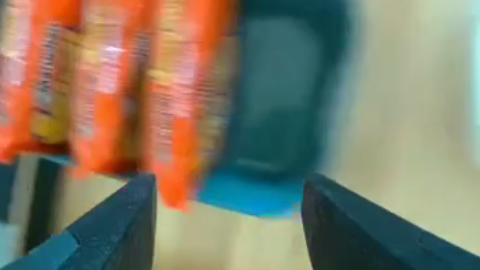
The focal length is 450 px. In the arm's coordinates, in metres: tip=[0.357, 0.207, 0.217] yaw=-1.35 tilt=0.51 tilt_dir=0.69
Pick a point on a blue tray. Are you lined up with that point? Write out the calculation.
Blue tray: at (287, 87)
Spot straight below the gripper: (276, 170)
Error right in the image ≈ 0.009 m
Error up in the image ≈ 0.059 m
Image right, in the arm's axes = (cos(yaw), sin(yaw)) = (cos(-1.35), sin(-1.35)) = (0.219, -0.976)
Image up, in the arm's axes = (-sin(yaw), cos(yaw)) = (0.976, 0.219)
Move = error right × image right + error up × image up = 0.009 × (0.219, -0.976) + 0.059 × (0.976, 0.219) = (0.060, 0.004) m
New position = tip + move = (0.357, 0.207) + (0.060, 0.004) = (0.417, 0.211) m
Distance to move = √(0.060² + 0.004²) = 0.060 m
Lined up (within 0.02 m)? 0.060 ≥ 0.02, so no
